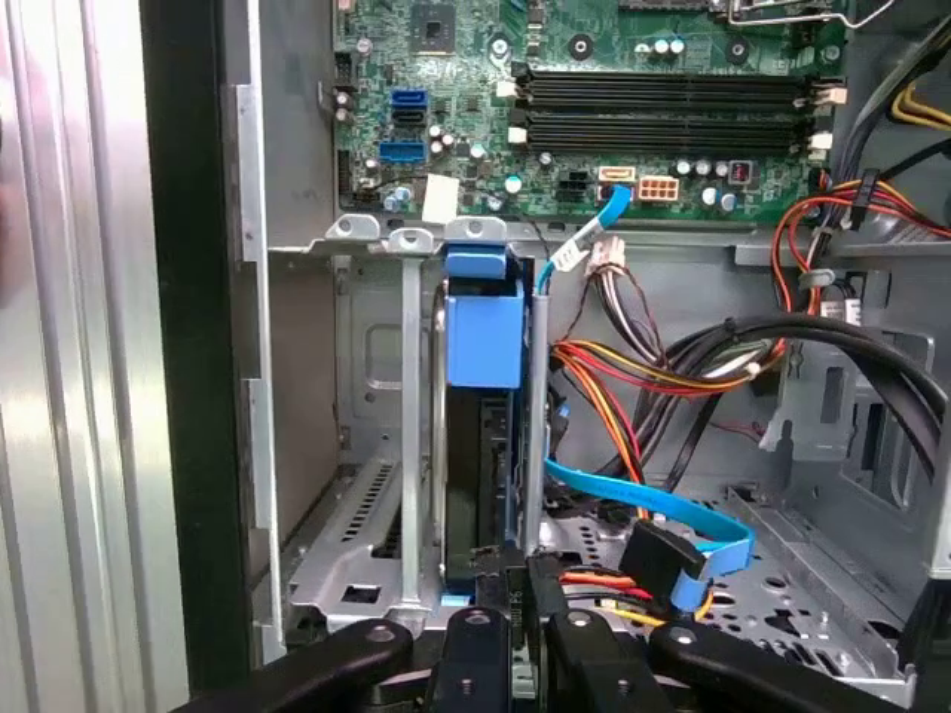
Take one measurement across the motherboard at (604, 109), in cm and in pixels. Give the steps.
Actual size: about 24.1 cm
Edges: (333, 105), (832, 113)
Apparent size = sqrt((832 - 333)^2 + (113 - 105)^2) = 499 px
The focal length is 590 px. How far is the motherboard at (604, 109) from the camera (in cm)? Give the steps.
Distance = focal length * actual size / apparent size = 590 * 24.1 / 499 = 28.5 cm
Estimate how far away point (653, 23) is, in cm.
28.3
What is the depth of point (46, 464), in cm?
35.4
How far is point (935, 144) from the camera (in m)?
0.295
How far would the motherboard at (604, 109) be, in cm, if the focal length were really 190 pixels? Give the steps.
Distance = focal length * actual size / apparent size = 190 * 24.1 / 499 = 9.2 cm
